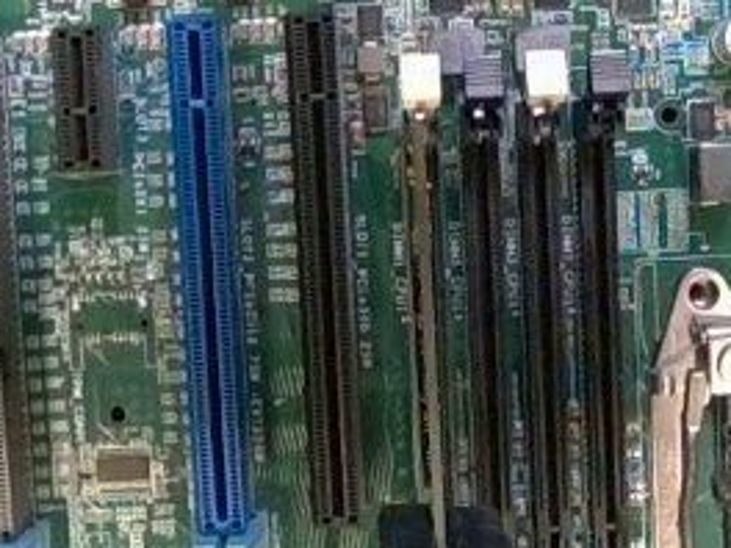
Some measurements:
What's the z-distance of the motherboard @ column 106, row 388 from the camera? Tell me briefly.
203 millimeters, roughly.
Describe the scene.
This is a close view of a computer circuit board. Several long expansion slots run down the left and middle, with a row of memory slots beside them. Part of a bracket shows at the right edge, and a dark object pokes in at the bottom.
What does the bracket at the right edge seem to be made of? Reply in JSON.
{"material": "metal"}
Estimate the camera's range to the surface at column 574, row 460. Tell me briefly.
Depth: 201 millimeters.
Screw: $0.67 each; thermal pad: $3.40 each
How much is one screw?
One screw costs $0.67.
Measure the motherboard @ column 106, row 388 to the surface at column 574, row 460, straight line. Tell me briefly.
The distance is about 87 millimeters.
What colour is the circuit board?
The circuit board is green.
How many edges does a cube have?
Twelve edges
